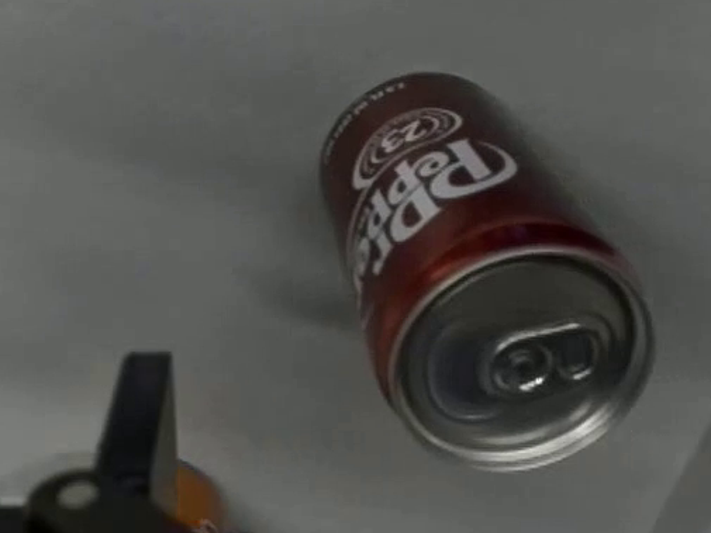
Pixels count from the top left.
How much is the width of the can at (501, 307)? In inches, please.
I'd say 2.1 in.

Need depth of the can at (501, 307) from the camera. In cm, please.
Somewhere near 20.2 cm.

